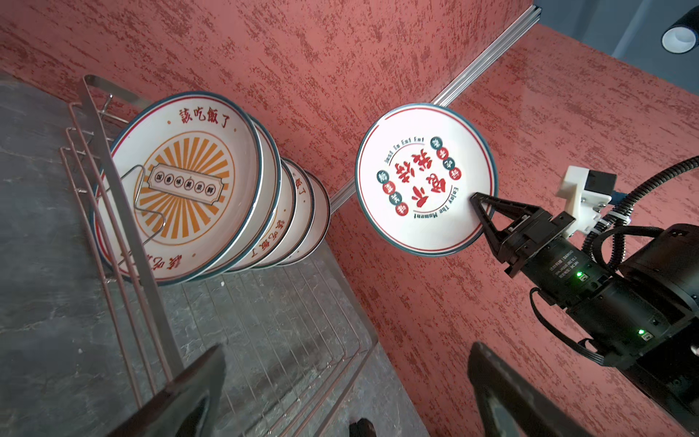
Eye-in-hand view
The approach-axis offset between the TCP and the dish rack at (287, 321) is 25.2 cm.
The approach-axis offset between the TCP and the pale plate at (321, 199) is 35.7 cm.
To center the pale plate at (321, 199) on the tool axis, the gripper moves 4.1 cm left and 8.7 cm down.
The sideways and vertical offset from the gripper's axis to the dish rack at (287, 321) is 10.0 cm left and 26.1 cm down.
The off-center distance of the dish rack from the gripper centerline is 10.0 cm left.
